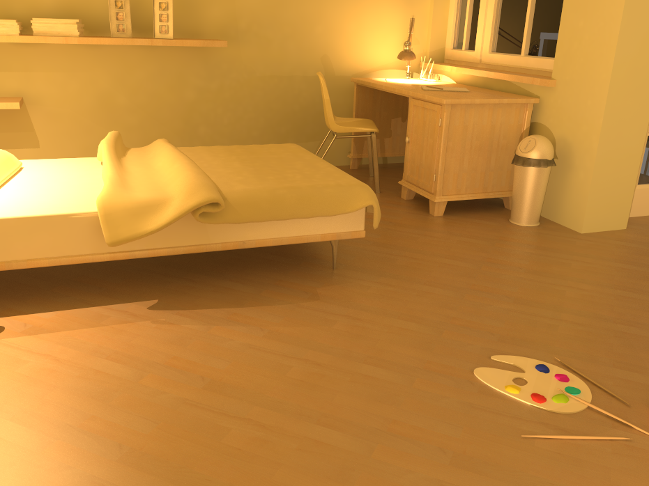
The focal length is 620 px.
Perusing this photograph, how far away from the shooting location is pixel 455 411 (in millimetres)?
1902

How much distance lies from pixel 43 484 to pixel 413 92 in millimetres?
3121

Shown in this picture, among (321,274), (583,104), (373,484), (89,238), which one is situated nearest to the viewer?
(373,484)

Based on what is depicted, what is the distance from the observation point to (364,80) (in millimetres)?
4618

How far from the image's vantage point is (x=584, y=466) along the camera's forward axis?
168cm

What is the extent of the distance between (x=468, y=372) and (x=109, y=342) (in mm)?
1272

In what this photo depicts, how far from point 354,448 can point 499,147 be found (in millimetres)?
2670

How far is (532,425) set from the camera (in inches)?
72.9

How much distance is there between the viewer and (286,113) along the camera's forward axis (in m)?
4.83

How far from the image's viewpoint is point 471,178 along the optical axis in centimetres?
389

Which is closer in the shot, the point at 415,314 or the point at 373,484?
the point at 373,484

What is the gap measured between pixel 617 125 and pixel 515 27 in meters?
1.19

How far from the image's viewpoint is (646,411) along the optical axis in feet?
6.38

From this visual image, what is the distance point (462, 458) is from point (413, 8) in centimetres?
407

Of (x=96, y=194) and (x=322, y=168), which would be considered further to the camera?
(x=322, y=168)

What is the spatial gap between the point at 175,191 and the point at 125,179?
314 millimetres

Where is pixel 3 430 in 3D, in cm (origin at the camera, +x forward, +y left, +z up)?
(173, 90, -53)

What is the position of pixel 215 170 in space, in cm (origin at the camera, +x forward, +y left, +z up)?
(297, 53, 35)

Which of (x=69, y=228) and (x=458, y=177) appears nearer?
(x=69, y=228)

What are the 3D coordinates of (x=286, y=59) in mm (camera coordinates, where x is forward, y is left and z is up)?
(4695, 291, 1394)

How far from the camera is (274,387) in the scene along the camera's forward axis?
1.99 metres

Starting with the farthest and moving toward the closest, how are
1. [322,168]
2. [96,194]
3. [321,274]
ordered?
[322,168] → [321,274] → [96,194]

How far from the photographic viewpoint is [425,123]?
3.86 metres
